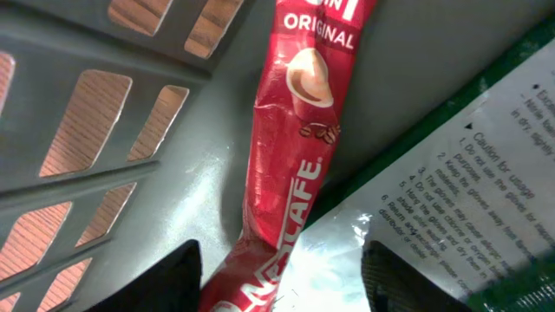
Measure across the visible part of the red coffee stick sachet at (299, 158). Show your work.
Physical size ≈ 2.3 cm
Edges: (251, 146), (327, 166)
Apparent size = √((327 - 251)² + (166 - 146)²) = 79 px
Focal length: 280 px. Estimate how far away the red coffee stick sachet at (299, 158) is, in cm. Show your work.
Distance = focal length × physical size / apparent size = 280 × 2.3 / 79 = 8.2 cm
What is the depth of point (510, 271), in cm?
8.7
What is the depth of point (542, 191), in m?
0.080
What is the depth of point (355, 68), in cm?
9.0
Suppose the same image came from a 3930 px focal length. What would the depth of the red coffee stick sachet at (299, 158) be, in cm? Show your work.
Distance = focal length × physical size / apparent size = 3930 × 2.3 / 79 = 114.4 cm
